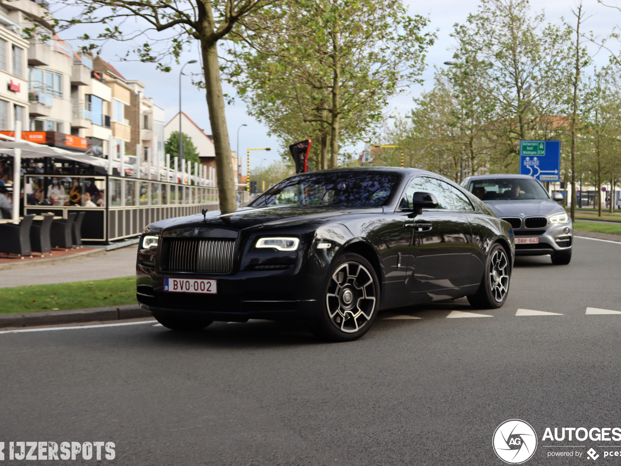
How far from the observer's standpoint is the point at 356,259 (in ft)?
20.4

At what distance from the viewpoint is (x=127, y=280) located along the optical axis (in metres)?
10.6

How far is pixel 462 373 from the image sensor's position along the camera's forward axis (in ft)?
16.7

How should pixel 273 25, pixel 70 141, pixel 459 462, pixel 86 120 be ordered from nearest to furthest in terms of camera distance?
pixel 459 462, pixel 273 25, pixel 70 141, pixel 86 120

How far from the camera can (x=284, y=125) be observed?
1463 inches

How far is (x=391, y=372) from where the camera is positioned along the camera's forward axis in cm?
513

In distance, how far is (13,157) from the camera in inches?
696

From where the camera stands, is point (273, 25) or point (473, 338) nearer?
point (473, 338)

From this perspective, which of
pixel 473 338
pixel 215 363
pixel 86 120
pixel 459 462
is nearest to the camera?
pixel 459 462

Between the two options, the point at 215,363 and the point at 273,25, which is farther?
the point at 273,25

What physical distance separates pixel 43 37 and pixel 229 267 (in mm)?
9211

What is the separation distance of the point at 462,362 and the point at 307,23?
9.43 metres

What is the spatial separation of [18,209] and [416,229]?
37.0 ft

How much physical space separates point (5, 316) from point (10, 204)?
445 inches

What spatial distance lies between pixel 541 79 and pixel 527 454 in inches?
1401

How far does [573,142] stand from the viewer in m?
33.6

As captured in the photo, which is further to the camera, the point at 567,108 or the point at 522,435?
the point at 567,108

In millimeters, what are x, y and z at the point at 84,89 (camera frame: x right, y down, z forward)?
(-16439, -10465, 53892)

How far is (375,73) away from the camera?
86.8ft

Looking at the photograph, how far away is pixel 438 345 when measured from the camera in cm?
614

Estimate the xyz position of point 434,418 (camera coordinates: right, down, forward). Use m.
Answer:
(0.67, 1.01, 4.03)

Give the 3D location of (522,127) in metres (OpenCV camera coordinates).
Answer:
(10.41, -5.16, 36.34)

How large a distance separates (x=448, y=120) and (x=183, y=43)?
37.6 meters
